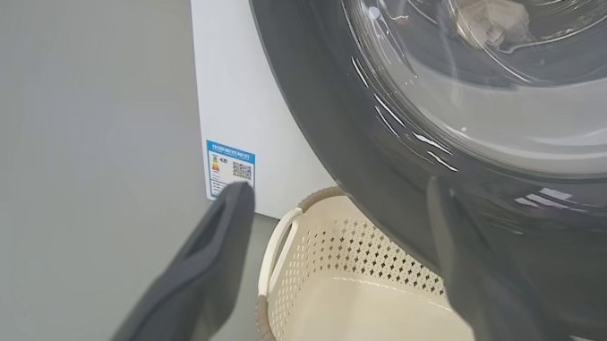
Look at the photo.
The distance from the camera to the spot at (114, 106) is 30.5 inches.
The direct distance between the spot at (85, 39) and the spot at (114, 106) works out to 8.0 inches.
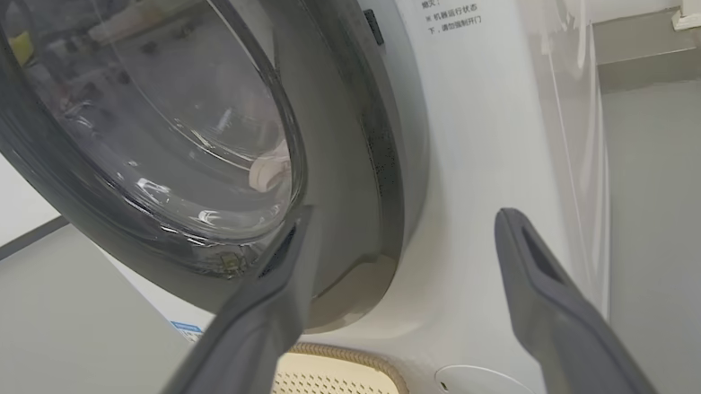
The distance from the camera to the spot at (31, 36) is 15.2 inches.
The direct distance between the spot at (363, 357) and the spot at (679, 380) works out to 12.8 inches.
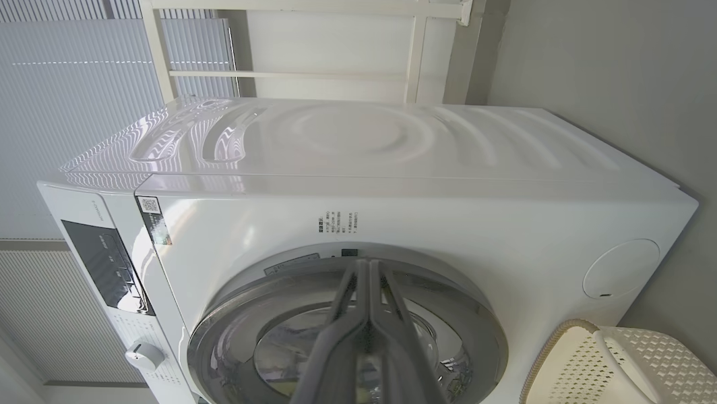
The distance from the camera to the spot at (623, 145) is 20.4 inches.
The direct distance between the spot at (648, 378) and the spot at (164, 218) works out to 22.2 inches.
